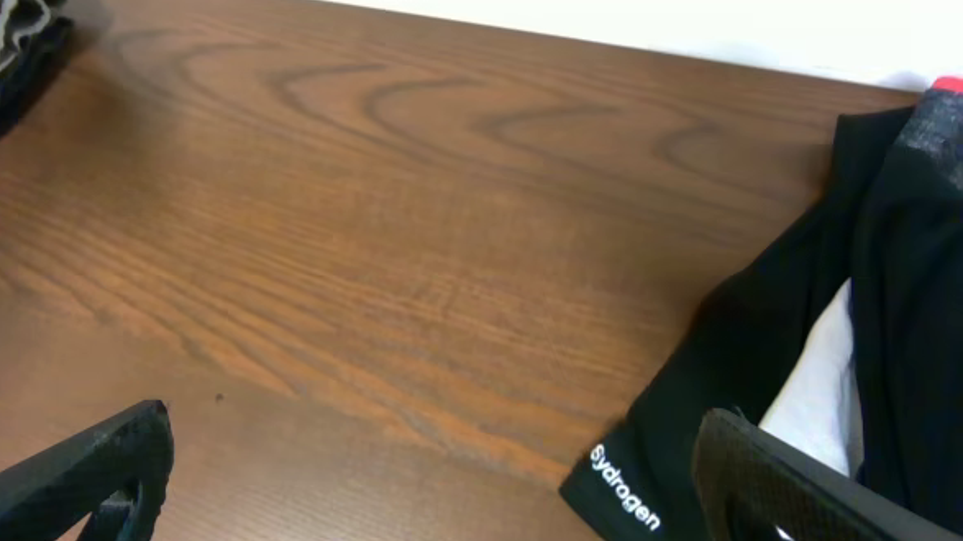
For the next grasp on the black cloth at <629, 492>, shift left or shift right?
right
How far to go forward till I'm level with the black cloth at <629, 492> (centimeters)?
14.0 centimeters
